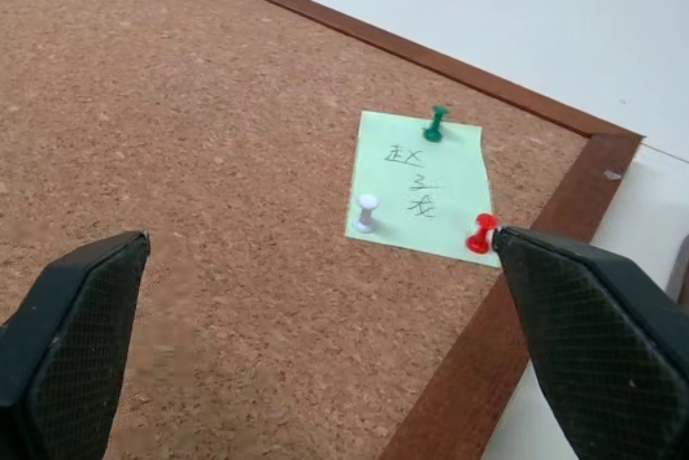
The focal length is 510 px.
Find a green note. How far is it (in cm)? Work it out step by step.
Pixel: (419, 187)
Edges: (352, 178), (491, 197)
Span in the image = sqrt((491 - 352)^2 + (197 - 178)^2) = 140 px
Physical span ≈ 5.1 cm
Depth = focal length * physical span / span in the image = 510 * 5.1 / 140 = 18.6 cm
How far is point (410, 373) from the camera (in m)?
0.13
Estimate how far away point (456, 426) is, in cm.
11.9
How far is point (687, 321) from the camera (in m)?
0.07
